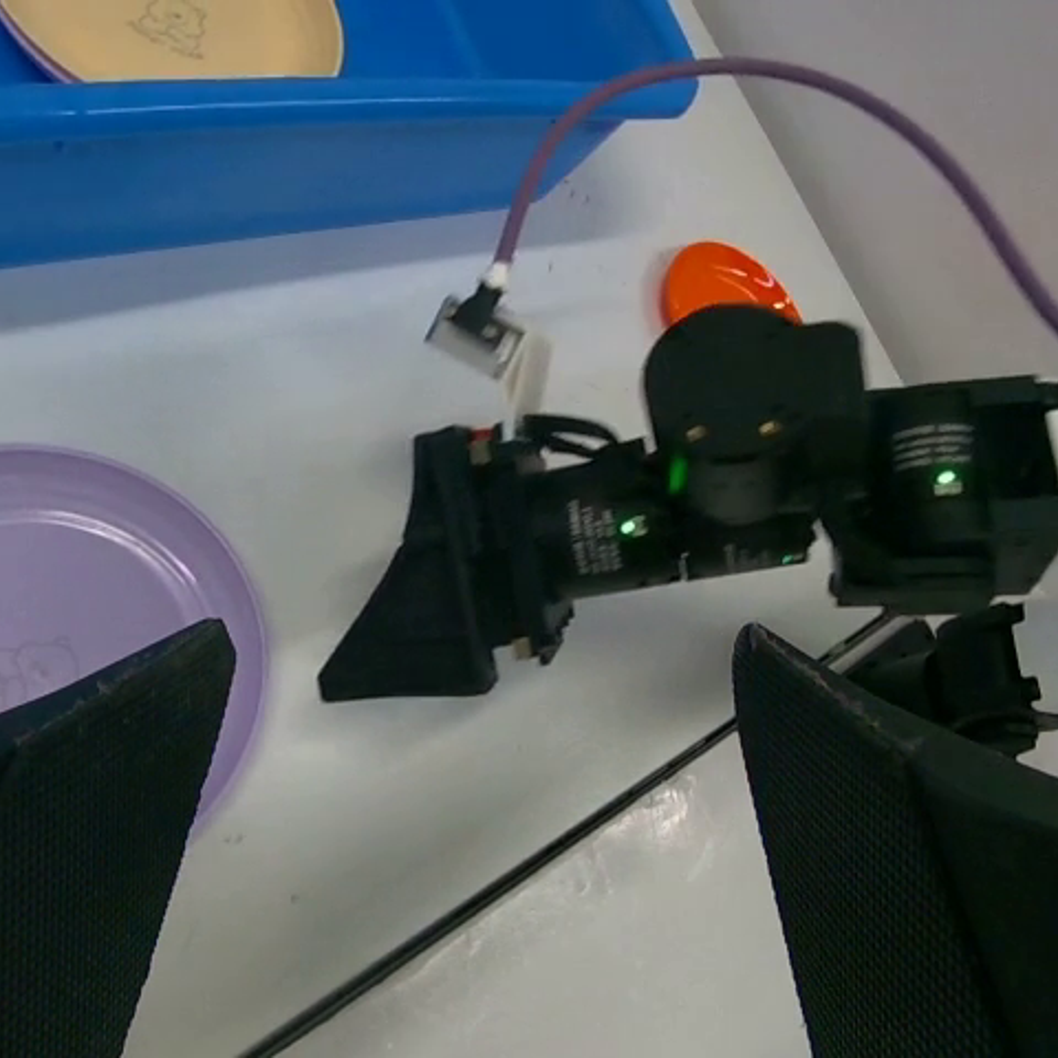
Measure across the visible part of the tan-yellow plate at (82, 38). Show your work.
Actual size ≈ 18.4 cm
Edges: (23, 40), (342, 40)
Size in pixels = 342 - 23 = 319 px
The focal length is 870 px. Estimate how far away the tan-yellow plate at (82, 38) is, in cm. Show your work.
Distance = focal length × actual size / size in pixels = 870 × 18.4 / 319 = 50.2 cm
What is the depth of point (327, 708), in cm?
43.8
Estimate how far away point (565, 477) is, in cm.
34.5
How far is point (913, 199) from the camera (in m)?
0.779
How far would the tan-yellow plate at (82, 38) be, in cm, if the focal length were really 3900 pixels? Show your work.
Distance = focal length × actual size / size in pixels = 3900 × 18.4 / 319 = 225.0 cm
